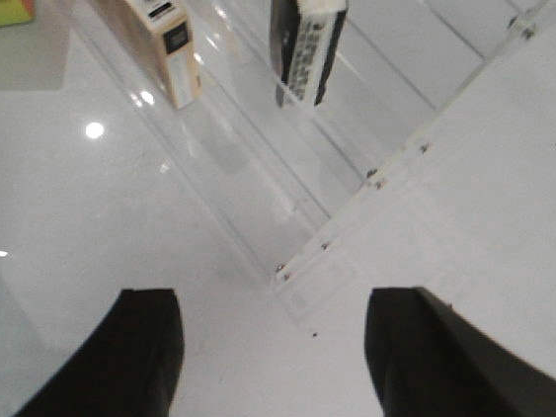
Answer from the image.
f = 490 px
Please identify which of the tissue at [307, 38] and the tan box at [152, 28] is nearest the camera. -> the tissue
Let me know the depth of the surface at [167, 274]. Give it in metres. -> 0.315m
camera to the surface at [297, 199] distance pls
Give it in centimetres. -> 33.5cm
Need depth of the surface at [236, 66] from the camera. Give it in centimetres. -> 36.5cm
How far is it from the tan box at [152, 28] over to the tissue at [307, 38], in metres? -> 0.103m
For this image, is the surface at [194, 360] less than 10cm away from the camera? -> nope
